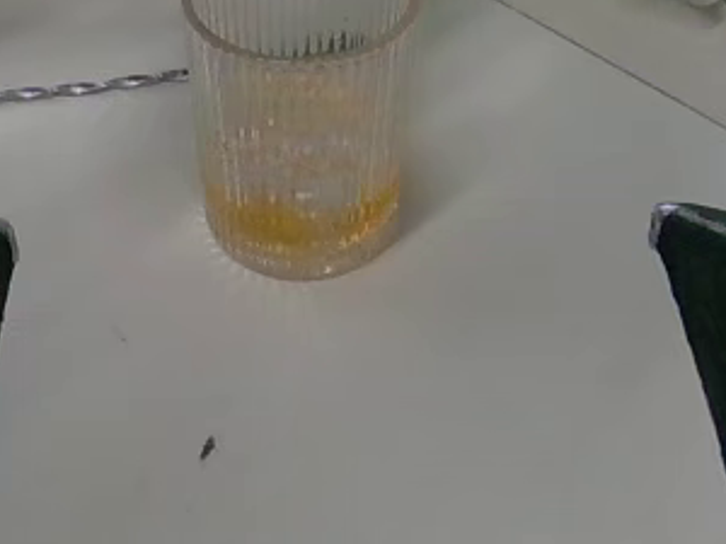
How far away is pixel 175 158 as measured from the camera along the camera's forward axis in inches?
13.84

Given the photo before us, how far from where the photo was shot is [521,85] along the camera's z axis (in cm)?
39.0

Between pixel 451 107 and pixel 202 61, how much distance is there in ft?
0.467

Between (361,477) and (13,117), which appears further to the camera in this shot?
(13,117)

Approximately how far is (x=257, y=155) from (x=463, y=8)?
0.567 ft

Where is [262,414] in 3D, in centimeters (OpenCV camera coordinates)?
(-3.1, 4.3, 29.0)

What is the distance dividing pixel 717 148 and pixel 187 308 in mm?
209

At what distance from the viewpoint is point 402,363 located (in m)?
0.306

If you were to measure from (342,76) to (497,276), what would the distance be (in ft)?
0.335

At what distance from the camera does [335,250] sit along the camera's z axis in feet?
1.044

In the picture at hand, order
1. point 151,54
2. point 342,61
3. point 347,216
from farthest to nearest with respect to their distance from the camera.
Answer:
point 151,54 → point 347,216 → point 342,61

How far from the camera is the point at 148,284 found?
317mm

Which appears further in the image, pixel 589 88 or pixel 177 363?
pixel 589 88

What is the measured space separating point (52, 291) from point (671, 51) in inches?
10.66

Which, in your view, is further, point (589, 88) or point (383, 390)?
point (589, 88)

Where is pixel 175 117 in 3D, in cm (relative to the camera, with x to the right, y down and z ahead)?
(-7.4, -6.1, 36.3)

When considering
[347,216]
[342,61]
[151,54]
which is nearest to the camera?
[342,61]

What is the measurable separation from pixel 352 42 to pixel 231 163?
0.188ft

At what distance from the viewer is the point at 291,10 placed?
0.306 meters

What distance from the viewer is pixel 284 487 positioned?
0.908 feet

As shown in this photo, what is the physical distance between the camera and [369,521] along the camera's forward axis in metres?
0.273

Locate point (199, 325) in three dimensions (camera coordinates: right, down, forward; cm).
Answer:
(-5.4, 1.7, 30.8)

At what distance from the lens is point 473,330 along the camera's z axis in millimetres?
316
